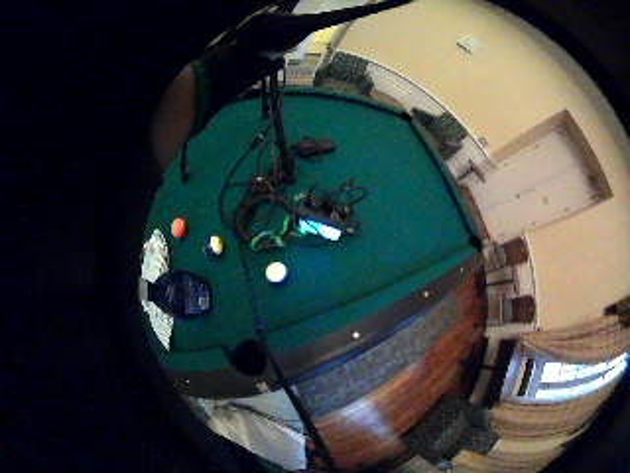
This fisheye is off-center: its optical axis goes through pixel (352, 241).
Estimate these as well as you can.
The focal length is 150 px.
[request] Let me know how far beyond the point at (264, 316) the point at (327, 135) sits along the viewing direction. Measure in inches.
[reply] approximately 10.9 inches
[request] Let me know how far beyond the point at (418, 280) the point at (416, 330) sits along the viewing direction. Measure in inches.
[reply] approximately 42.5 inches
[request] Let me know how far beyond the point at (274, 286) the point at (430, 200) sits along the viewing direction. Measure in inches.
[reply] approximately 13.2 inches
[request] How far off is the point at (327, 135) from the point at (418, 280) in inches?
[reply] approximately 28.9 inches
[request] What is the depth value of the point at (453, 253) in inches?
[reply] approximately 25.2 inches
